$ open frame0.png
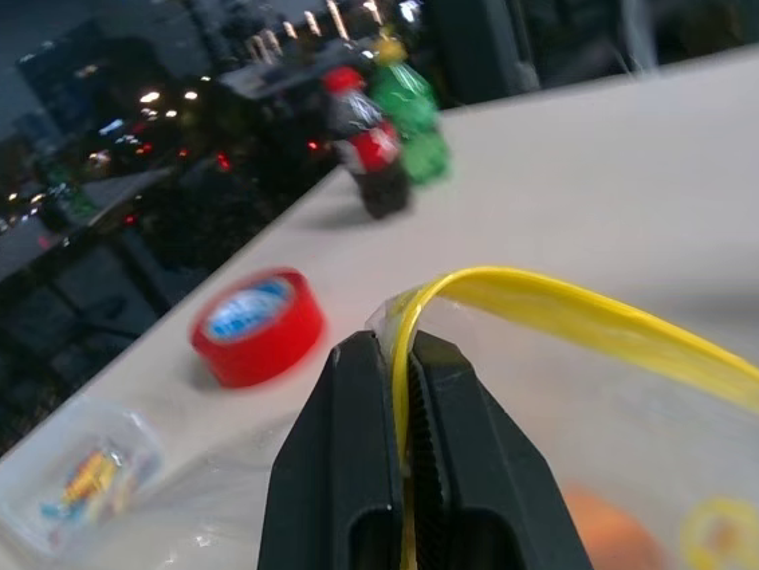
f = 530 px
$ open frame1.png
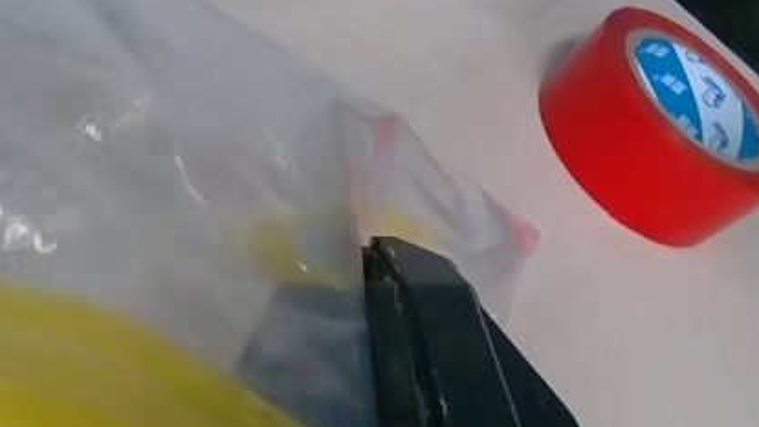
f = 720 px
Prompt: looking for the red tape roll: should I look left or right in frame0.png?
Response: Left

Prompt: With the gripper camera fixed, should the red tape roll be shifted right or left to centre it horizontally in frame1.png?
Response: Left

